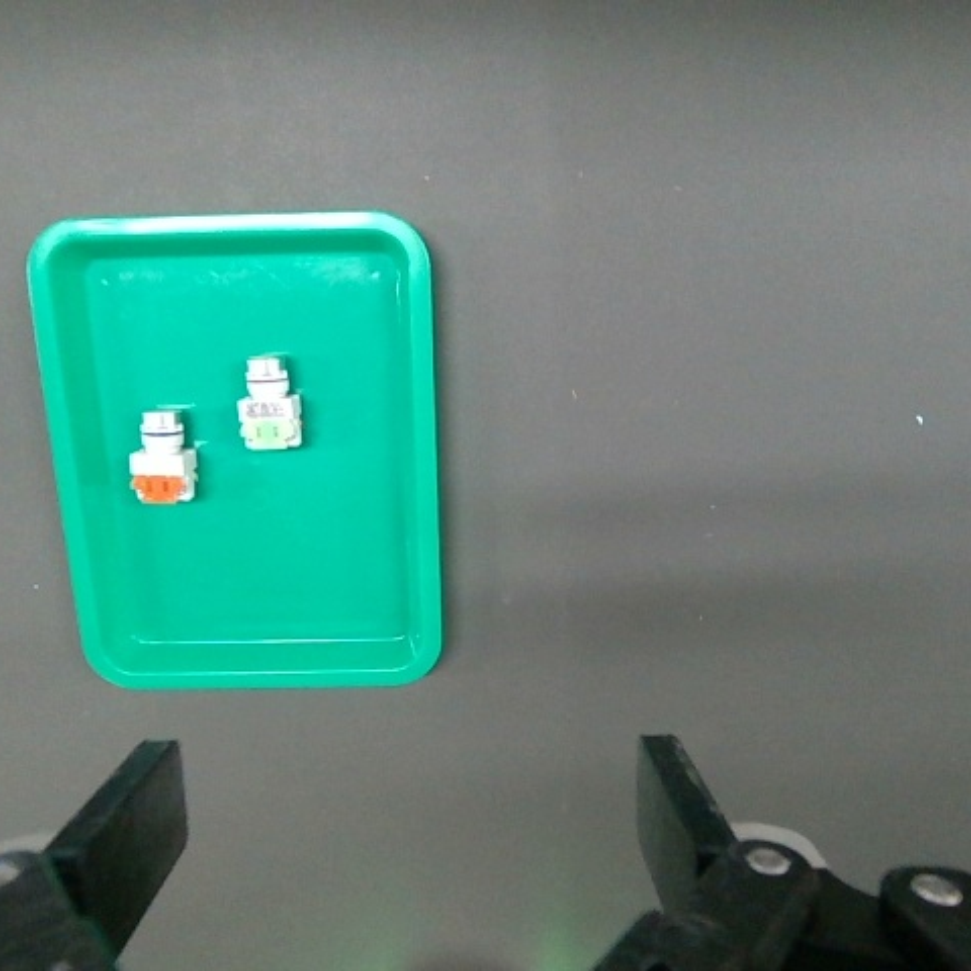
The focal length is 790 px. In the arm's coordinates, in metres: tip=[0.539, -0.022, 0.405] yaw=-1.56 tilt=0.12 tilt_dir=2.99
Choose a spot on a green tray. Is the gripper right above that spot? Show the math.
Green tray: pixel (292, 577)
Going straight down, the gripper lands at: (460, 463)
Gap right in the picture ≈ -0.127 m
Gap up in the picture ≈ -0.085 m
Picture right, in the arm's axes = (cos(yaw), sin(yaw)) = (cos(-1.56), sin(-1.56)) = (0.011, -1.000)
Picture up, in the arm's axes = (-sin(yaw), cos(yaw)) = (1.000, 0.011)
Move = gap right × picture right + gap up × picture up = -0.127 × (0.011, -1.000) + (-0.085) × (1.000, 0.011) = (-0.086, 0.126) m
New position = tip + move = (0.539, -0.022) + (-0.086, 0.126) = (0.453, 0.104) m
Distance to move = √((-0.086)² + 0.126²) = 0.153 m
Lined up (within 0.02 m)? 0.153 ≥ 0.02, so no
